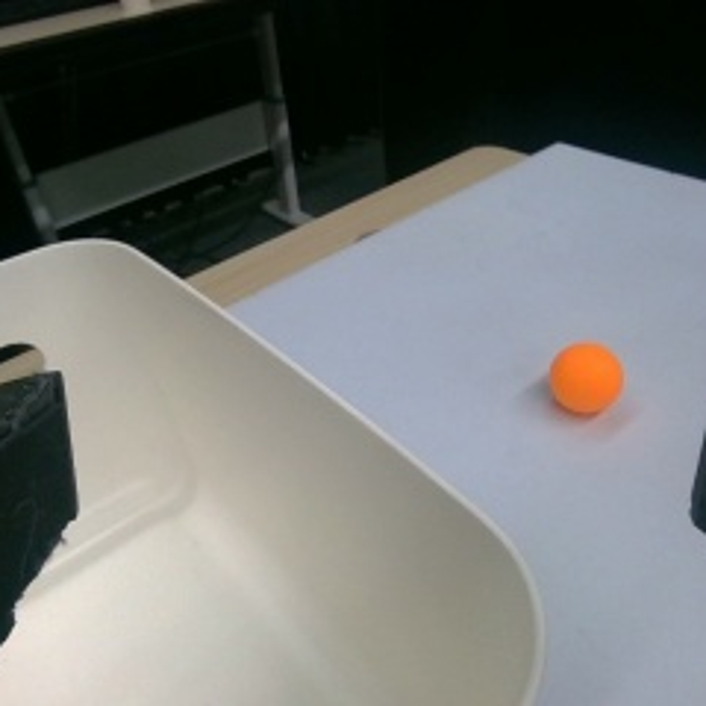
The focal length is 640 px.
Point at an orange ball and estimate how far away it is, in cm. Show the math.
Position in the image: (589, 375)
Edge pixels: (551, 378), (622, 378)
Apparent span = 622 - 551 = 71 px
True span ≈ 3.8 cm
Depth = focal length × true span / apparent span = 640 × 3.8 / 71 = 34.3 cm
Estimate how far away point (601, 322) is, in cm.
44.8
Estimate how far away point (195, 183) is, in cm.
230.9
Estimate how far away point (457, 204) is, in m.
0.613
